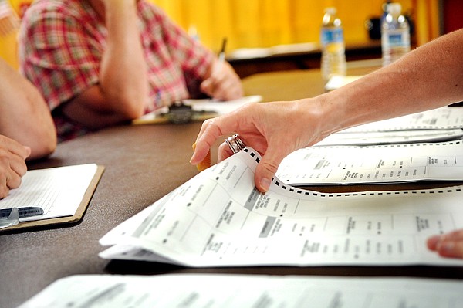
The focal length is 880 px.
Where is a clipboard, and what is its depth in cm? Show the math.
Position in the image: (194, 110)
Opposite edges: (132, 121), (261, 98)
Span in the image = √((261 - 132)² + (121 - 98)²) = 131 px
Real span ≈ 27.7 cm
Distance from the camera = focal length · real span / span in the image = 880 · 27.7 / 131 = 186.1 cm
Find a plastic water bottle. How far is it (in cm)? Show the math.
Position in the image: (332, 45)
Opposite edges: (330, 8), (333, 75)
Span in the image = √((333 - 330)² + (75 - 8)²) = 67 px
Real span ≈ 18.3 cm
Distance from the camera = focal length · real span / span in the image = 880 · 18.3 / 67 = 240.4 cm
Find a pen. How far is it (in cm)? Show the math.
Position in the image: (221, 55)
Opposite edges: (218, 72), (225, 37)
Span in the image = √((225 - 218)² + (72 - 37)²) = 36 px
Real span ≈ 9.1 cm
Distance from the camera = focal length · real span / span in the image = 880 · 9.1 / 36 = 222.4 cm
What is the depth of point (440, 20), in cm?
318.6
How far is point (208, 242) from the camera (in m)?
1.123
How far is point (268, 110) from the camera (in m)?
1.250
